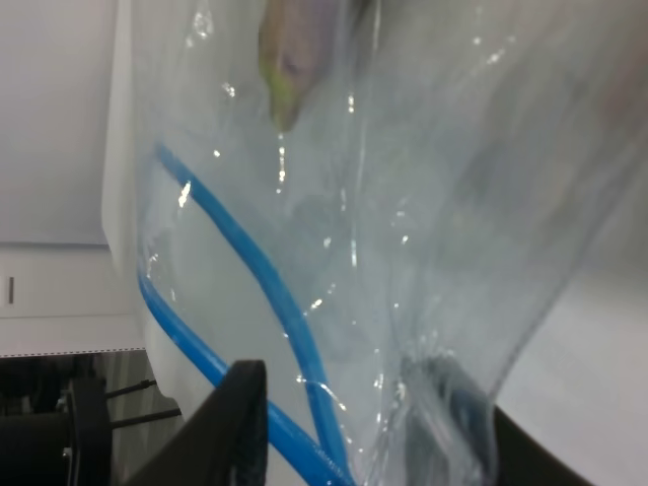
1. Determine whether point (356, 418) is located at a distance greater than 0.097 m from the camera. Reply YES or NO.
YES
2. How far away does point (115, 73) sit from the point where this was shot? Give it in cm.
About 73.2 cm
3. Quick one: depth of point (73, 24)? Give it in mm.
About 742 mm
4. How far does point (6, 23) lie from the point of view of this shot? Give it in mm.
About 722 mm
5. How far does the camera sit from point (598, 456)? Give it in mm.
About 95 mm
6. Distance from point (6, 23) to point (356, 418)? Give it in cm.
About 69.5 cm
